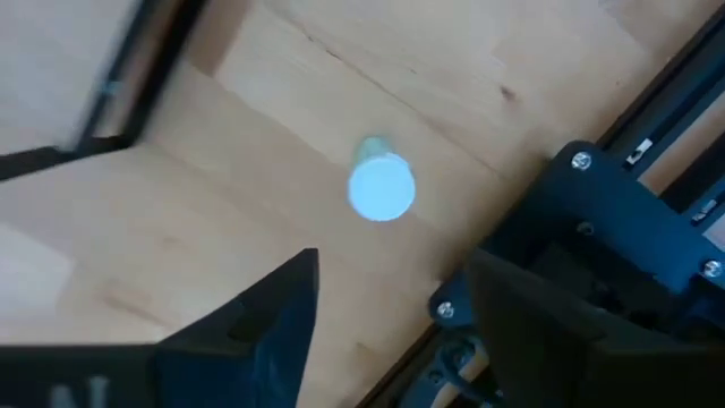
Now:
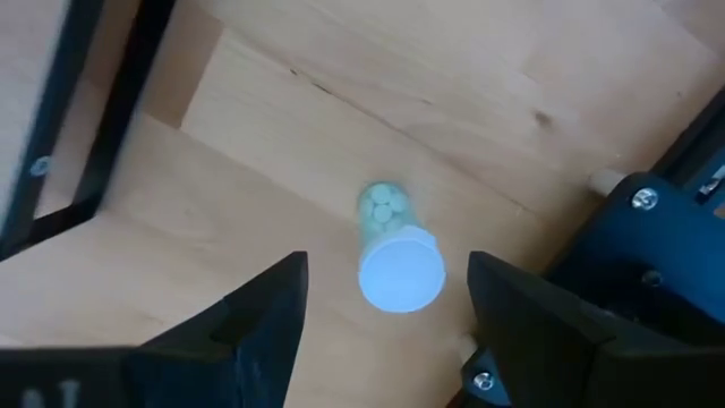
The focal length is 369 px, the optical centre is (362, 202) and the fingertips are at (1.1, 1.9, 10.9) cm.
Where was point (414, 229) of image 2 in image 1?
[395, 156]
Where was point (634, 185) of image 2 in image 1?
[574, 149]
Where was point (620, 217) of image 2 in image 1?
[561, 175]
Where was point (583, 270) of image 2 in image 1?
[531, 217]
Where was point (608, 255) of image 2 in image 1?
[551, 206]
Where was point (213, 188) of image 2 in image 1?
[236, 131]
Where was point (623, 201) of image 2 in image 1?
[565, 162]
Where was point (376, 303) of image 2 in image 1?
[362, 210]
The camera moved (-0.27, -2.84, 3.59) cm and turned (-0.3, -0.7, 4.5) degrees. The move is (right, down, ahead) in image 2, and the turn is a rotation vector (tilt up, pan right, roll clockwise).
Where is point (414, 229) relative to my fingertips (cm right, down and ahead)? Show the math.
Same point in image 1: (395, 156)
Lens distortion: small
Corrected for the turn = (395, 156) rotated by (0.3, 0.7, -4.5) degrees = (396, 151)
Parallax in y = 151 - 229 = -78 px
Pixels from centre = 151 - 202 = -51 px
Depth = (focal length * move down - pixels from centre * move ahead) / parallax = (369 * (-2.84) - (-51) * 3.59) / (-78) = (-1047.96 - (-183.09)) / (-78) = -864.87 / (-78) = 11.1 cm
Right of the camera = (x - centre x) * depth / focal length = (414 - 362) * 11.1 / 369 = 1.6 cm
Down from the camera = (y - centre y) * depth / focal length = (229 - 202) * 11.1 / 369 = 0.8 cm
Offset = (right, down, depth) - fingertips = (1.6, 0.8, 11.1) - (1.1, 1.9, 10.9) = (0.5, -1.1, 0.2) cm
Between the fingers? maybe
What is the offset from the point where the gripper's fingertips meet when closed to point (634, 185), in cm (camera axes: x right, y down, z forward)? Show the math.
Same point in image 1: (574, 149)
Lens distortion: small
Corrected for the turn = (574, 149) rotated by (0.3, 0.7, -4.5) degrees = (575, 130)
Parallax in x = 575 - 634 = -59 px
Pixels from centre = 575 - 362 = 213 px
Depth = (focal length * move right - pixels from centre * move ahead) / parallax = (369 * (-0.27) - 213 * 3.59) / (-59) = (-99.63 - 764.67) / (-59) = -864.3 / (-59) = 14.6 cm
Right of the camera ≈ 10.9 cm
Down from the camera ≈ -0.7 cm
Offset = (right, down, depth) - fingertips = (10.9, -0.7, 14.6) - (1.1, 1.9, 10.9) = (9.8, -2.6, 3.7) cm
Between the fingers? no
